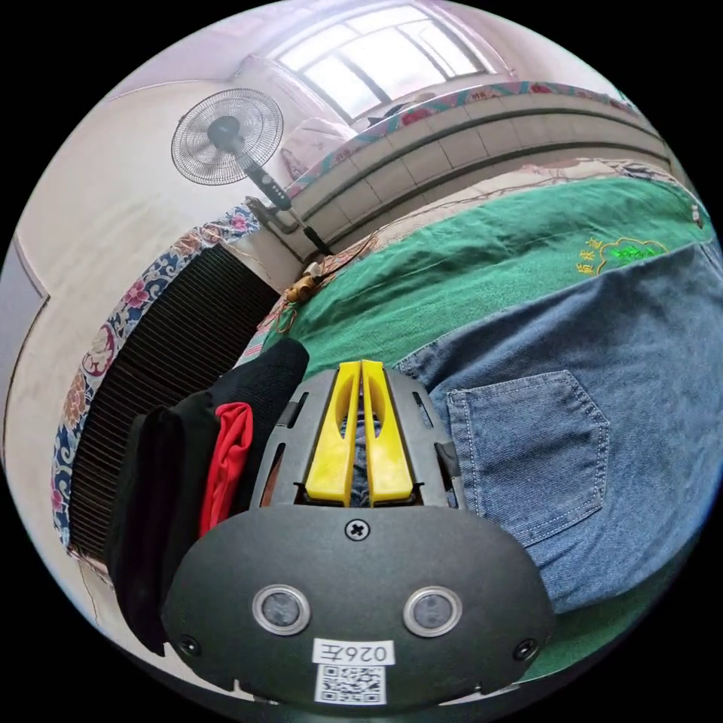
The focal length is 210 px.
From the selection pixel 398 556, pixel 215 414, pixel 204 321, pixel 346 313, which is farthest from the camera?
pixel 204 321

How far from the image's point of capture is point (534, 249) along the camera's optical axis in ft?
0.810

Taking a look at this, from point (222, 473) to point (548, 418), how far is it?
29.4 centimetres

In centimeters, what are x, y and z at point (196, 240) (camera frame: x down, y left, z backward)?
(-54.8, 73.0, -64.2)

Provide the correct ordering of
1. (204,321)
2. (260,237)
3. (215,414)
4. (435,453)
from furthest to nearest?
(260,237), (204,321), (215,414), (435,453)

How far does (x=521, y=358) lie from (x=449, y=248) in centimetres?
27.0

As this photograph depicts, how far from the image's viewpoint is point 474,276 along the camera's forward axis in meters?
0.299

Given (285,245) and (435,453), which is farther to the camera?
(285,245)

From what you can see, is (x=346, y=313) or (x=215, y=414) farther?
(x=346, y=313)

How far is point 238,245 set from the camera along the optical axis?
3.143 ft

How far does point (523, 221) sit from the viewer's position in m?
0.261

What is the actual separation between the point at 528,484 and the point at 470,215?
1.579 ft

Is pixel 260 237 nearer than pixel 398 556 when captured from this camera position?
No

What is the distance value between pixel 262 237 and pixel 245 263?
423 mm

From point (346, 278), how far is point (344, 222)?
0.911 meters

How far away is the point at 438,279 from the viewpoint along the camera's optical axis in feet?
1.126

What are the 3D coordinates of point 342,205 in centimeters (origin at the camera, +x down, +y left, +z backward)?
(-96.1, 13.9, -104.1)

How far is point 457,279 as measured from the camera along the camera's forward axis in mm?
319

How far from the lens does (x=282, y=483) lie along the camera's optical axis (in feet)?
0.200

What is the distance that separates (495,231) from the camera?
0.294 meters

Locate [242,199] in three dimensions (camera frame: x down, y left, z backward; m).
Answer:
(-1.038, 0.768, -0.935)

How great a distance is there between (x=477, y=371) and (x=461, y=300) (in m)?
0.141

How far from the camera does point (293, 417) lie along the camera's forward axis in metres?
0.086
